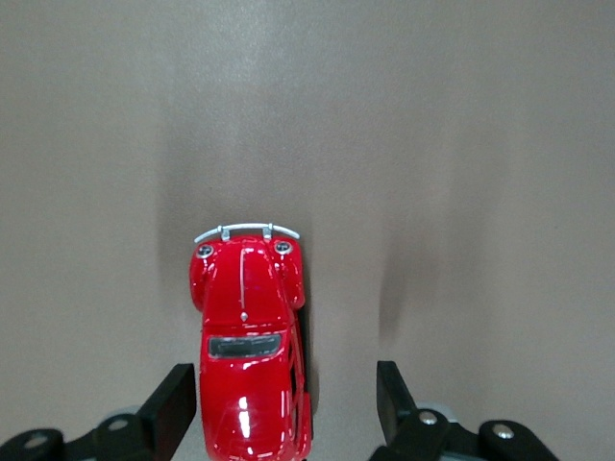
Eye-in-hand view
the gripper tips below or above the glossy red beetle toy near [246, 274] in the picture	Below.
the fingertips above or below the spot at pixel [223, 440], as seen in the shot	Above.
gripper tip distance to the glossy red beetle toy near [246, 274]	0.055 m.
